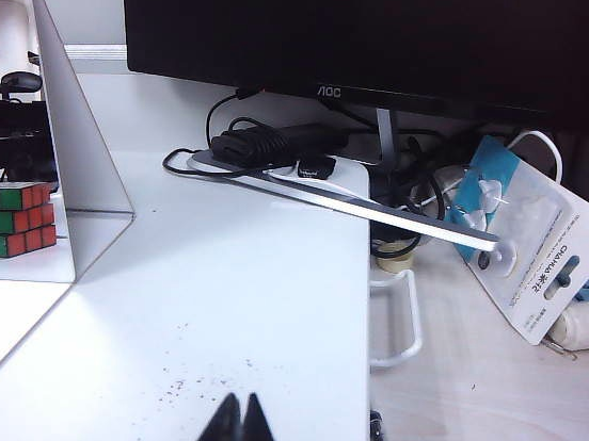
### Give me the depth of point <577, 273>.
A) 0.197 m B) 0.350 m C) 0.111 m
B

### Point <335, 178> is it farther from camera than the blue-white package at <532, 245>?
A) Yes B) No
A

### Between point <345, 420> and point <408, 132>, which is at greater depth?
A) point <345, 420> B) point <408, 132>
B

### is point <100, 113> closer than 0.3 m to the camera
A) Yes B) No
B

### does point <497, 49> sit closer to the lens than point <84, 414> does
A) No B) Yes
A

